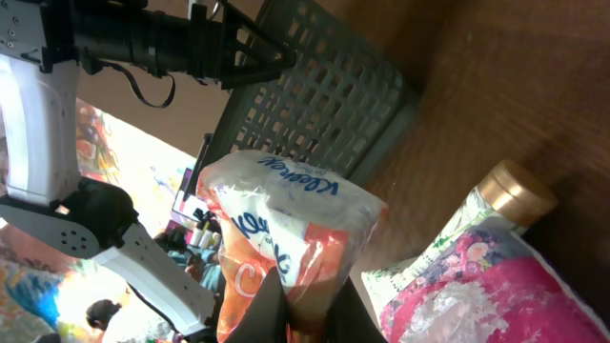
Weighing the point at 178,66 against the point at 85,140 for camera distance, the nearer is the point at 178,66.
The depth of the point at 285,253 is 7.3cm.
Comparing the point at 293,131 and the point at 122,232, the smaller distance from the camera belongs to the point at 122,232.
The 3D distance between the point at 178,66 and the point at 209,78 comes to 3.7cm.
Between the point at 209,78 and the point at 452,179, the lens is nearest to the point at 209,78.
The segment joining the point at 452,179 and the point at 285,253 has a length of 33.0cm.
